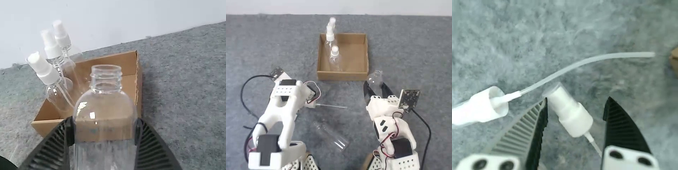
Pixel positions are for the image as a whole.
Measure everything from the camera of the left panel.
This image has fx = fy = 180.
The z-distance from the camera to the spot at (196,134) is 24.0 centimeters.
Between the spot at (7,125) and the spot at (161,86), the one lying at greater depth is the spot at (7,125).
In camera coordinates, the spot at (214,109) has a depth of 25.7 centimeters.
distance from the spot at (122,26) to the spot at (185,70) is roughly 20.1 centimeters
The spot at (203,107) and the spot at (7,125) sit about 36.6 centimeters from each other.
